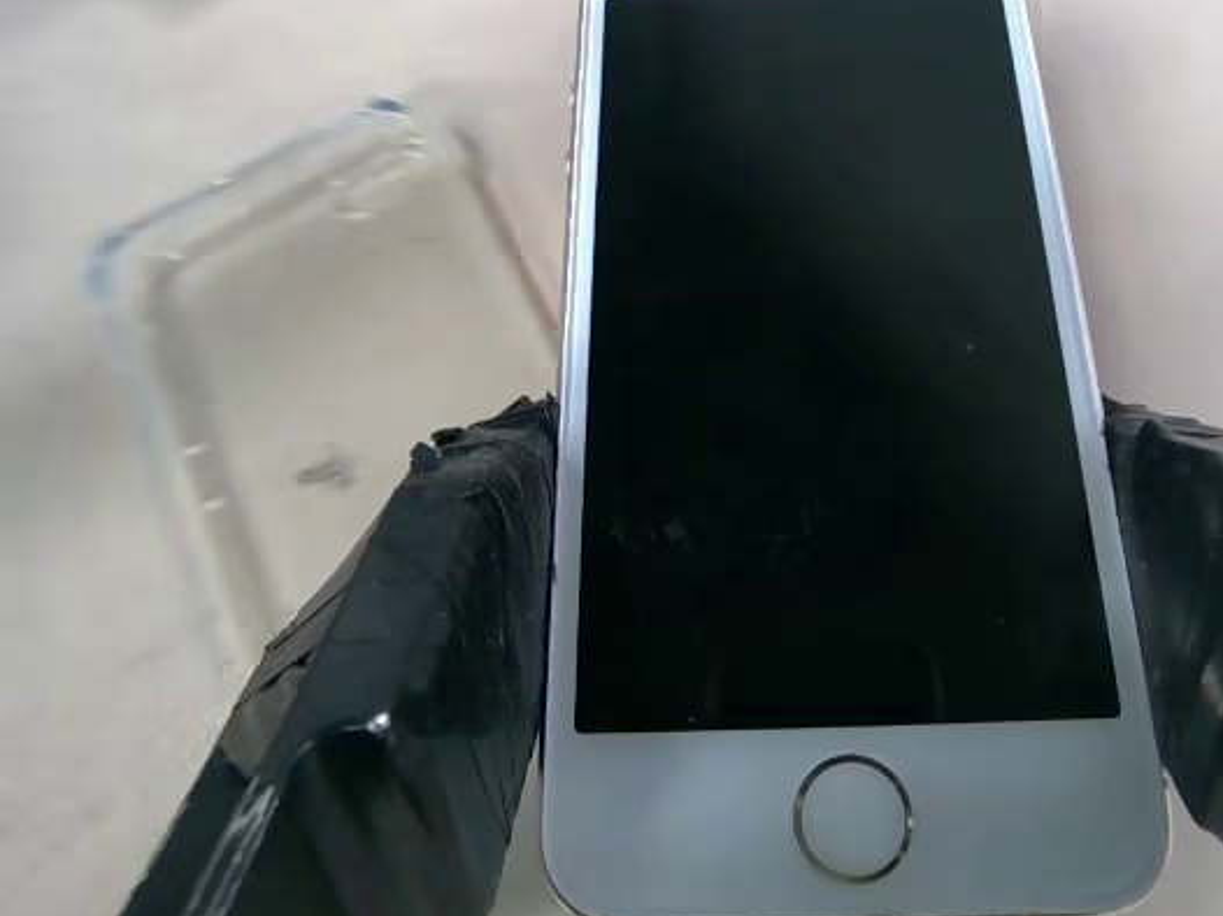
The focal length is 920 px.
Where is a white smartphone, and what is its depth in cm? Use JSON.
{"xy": [833, 405], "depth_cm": 9.4}
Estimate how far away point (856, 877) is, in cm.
7.7
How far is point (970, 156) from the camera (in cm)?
10.6
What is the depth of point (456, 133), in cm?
15.1
